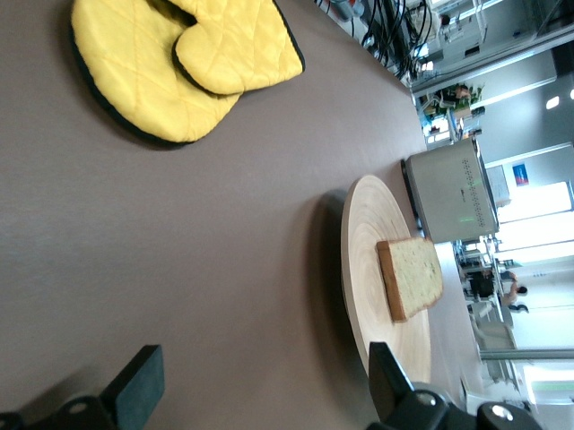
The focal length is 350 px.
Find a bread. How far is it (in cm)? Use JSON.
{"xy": [409, 260], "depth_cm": 51.5}
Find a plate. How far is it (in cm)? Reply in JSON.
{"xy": [373, 219], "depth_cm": 49.0}
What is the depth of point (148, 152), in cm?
20.9
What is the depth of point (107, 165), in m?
0.184
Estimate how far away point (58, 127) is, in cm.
16.7
